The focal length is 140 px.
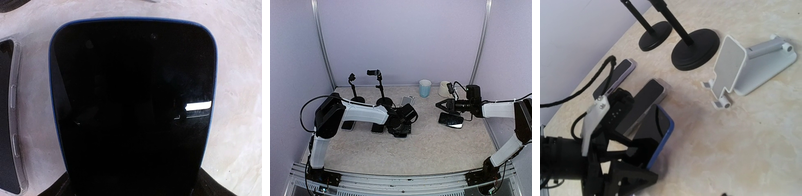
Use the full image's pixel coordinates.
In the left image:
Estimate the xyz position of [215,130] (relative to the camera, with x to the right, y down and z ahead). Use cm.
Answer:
(7.5, 2.9, 11.3)

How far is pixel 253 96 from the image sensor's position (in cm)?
12.0

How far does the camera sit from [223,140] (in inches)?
4.44

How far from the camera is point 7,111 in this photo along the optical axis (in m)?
0.09

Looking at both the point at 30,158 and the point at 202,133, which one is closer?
the point at 202,133

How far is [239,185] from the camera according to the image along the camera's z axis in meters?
0.11

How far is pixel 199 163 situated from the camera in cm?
6.8

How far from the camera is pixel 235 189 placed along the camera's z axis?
110 millimetres

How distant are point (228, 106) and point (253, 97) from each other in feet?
0.14

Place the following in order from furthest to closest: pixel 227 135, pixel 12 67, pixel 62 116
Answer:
pixel 227 135 > pixel 12 67 > pixel 62 116

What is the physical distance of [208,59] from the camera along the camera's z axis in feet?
0.20

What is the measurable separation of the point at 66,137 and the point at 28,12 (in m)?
0.14

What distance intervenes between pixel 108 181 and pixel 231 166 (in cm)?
12.6

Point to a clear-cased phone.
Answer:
[9,122]

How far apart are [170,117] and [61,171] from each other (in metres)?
0.10

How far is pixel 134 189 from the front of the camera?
0.07 m

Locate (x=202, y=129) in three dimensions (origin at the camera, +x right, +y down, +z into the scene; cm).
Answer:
(3.6, 1.6, 6.5)

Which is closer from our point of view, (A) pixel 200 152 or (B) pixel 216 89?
(A) pixel 200 152
